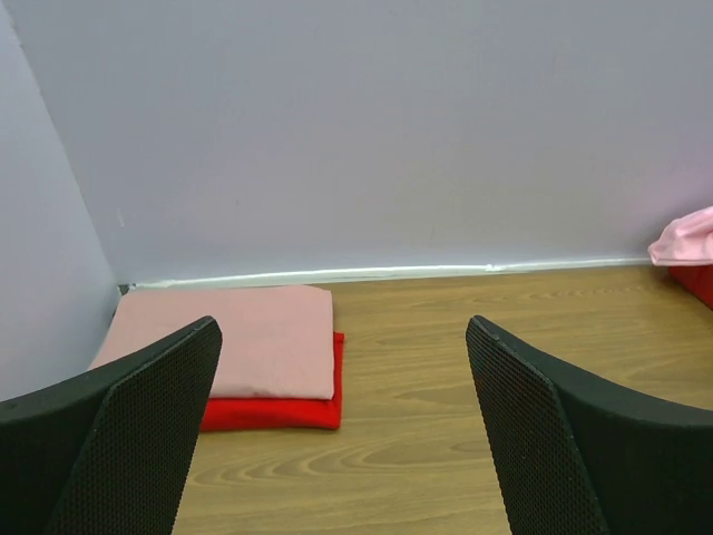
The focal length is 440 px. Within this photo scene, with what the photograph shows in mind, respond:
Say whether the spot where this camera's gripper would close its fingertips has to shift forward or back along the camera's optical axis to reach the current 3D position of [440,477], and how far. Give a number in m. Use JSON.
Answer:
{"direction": "forward", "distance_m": 0.288}

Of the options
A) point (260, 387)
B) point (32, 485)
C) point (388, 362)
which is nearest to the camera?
point (32, 485)

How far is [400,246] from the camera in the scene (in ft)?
2.347

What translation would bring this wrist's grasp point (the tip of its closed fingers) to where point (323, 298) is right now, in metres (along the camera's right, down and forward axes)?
(-0.044, 0.017, 0.464)

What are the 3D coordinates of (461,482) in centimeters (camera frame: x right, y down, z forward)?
(10.2, 20.9, 43.3)

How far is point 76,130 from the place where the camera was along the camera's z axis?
55.8cm

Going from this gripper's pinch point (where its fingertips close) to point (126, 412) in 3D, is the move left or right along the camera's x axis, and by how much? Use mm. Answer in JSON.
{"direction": "left", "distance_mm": 43}

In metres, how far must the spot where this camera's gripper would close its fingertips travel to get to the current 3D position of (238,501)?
0.350

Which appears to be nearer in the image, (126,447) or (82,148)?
(126,447)

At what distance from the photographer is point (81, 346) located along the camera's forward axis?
58.1 cm

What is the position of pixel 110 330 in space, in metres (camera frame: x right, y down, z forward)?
(-0.314, 0.073, 0.547)

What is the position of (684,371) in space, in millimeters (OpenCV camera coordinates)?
(418, 127, 554)

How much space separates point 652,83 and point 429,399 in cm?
53.1

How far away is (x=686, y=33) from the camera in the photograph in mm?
565

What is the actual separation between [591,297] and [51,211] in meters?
0.767

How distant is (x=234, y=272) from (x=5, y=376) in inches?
13.04

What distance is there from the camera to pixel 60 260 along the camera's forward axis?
54.7cm

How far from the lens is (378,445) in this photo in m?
0.466

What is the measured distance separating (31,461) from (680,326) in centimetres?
76.3

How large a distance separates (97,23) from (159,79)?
0.081m

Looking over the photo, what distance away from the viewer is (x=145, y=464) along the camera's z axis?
0.325 feet

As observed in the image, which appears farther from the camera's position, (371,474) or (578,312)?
(578,312)

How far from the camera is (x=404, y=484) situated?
0.431 metres

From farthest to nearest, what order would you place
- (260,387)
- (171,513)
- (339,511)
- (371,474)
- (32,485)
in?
1. (260,387)
2. (371,474)
3. (339,511)
4. (171,513)
5. (32,485)

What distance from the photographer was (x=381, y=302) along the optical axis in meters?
0.662

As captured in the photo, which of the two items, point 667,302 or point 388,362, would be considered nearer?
point 388,362

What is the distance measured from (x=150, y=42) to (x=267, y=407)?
444 mm
